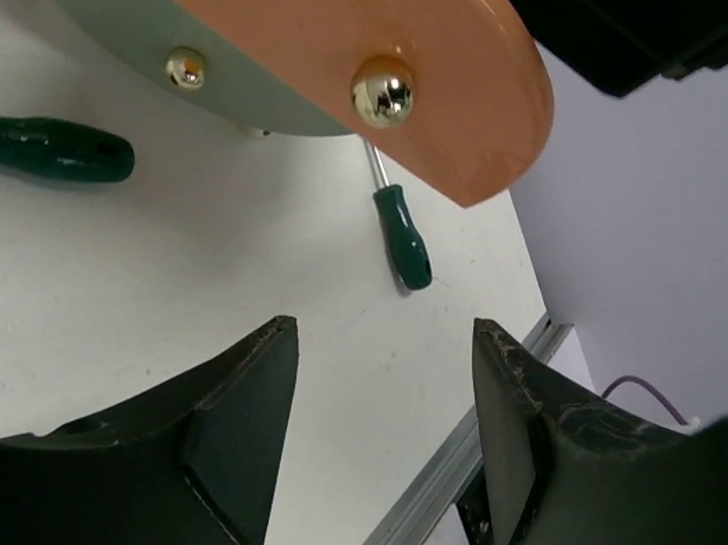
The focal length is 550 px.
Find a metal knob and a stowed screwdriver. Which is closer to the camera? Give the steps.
Metal knob: pixel (185, 66), depth ≈ 28.7 cm
Stowed screwdriver: pixel (405, 243), depth ≈ 49.3 cm
Compare the depths: 28.7 < 49.3
Closer to the camera: metal knob
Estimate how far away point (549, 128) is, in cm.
21.7
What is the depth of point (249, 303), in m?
0.373
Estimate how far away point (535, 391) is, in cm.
9.2
